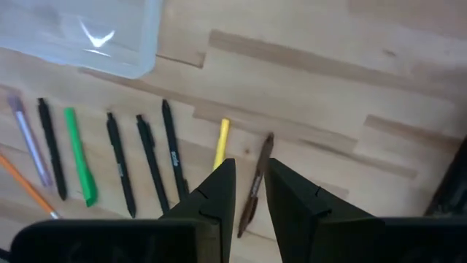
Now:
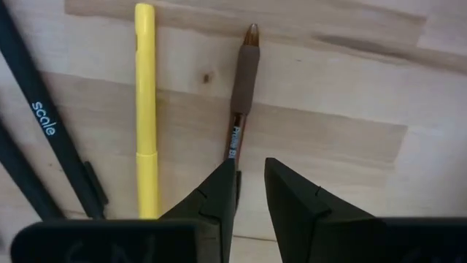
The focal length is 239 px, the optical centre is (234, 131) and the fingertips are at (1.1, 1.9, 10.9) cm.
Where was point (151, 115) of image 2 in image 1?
[220, 162]
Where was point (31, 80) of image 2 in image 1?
[173, 142]
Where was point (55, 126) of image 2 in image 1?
[178, 162]
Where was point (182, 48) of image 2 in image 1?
[239, 137]
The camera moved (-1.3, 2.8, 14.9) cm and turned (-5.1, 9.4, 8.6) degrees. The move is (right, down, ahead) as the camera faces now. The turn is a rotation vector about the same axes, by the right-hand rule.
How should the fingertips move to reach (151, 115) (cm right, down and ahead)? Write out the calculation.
Same point in image 1: (220, 162)
Lens distortion: small
Without the rotation = (220, 162) rotated by (5.1, -9.4, -8.6) degrees = (184, 146)
Shift in x = 184 - 151 = 33 px
Pixels from centre = 184 - 234 = -50 px
Depth = (focal length · move right - pixels from centre · move ahead) / shift = (239 · (-1.3) - (-50) · 14.9) / 33 = (-310.7 - (-745)) / 33 = 434.3 / 33 = 13.2 cm
Right of the camera = (x - centre x) · depth / focal length = (151 - 234) · 13.2 / 239 = -4.6 cm
Down from the camera = (y - centre y) · depth / focal length = (115 - 131) · 13.2 / 239 = -0.9 cm
Offset = (right, down, depth) - fingertips = (-4.6, -0.9, 13.2) - (1.1, 1.9, 10.9) = (-5.7, -2.8, 2.3) cm
Is that point where the fingertips would close? no
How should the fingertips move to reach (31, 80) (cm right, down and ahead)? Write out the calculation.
Same point in image 1: (173, 142)
Lens distortion: small
Without the rotation = (173, 142) rotated by (5.1, -9.4, -8.6) degrees = (130, 133)
Shift in x = 130 - 31 = 99 px
Pixels from centre = 130 - 234 = -104 px
Depth = (focal length · move right - pixels from centre · move ahead) / shift = (239 · (-1.3) - (-104) · 14.9) / 99 = (-310.7 - (-1549.6)) / 99 = 1238.9 / 99 = 12.5 cm
Right of the camera ≈ -10.8 cm
Down from the camera ≈ -2.7 cm
Offset = (right, down, depth) - fingertips = (-10.8, -2.7, 12.5) - (1.1, 1.9, 10.9) = (-11.9, -4.6, 1.6) cm
Is that point where the fingertips would close? no
